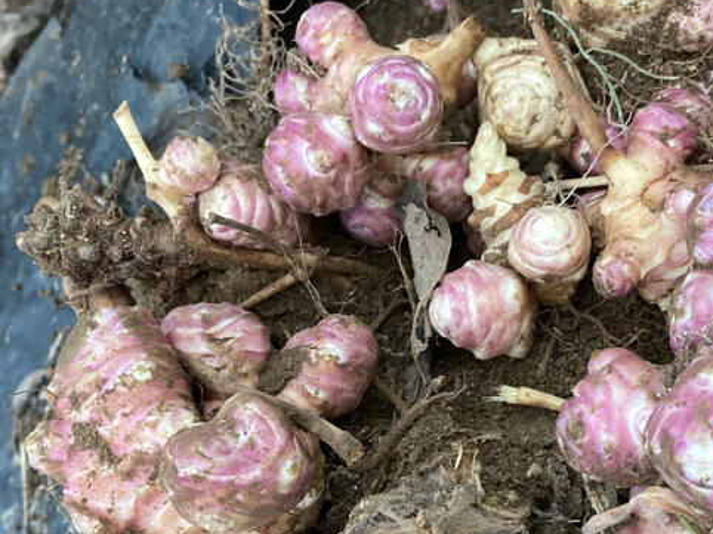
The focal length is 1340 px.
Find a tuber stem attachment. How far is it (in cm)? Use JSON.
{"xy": [147, 163], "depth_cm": 47.3}
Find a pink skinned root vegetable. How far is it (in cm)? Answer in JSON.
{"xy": [113, 420], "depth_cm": 43.0}
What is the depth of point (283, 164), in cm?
45.1
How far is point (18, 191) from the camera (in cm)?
57.6
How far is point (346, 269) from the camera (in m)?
0.491
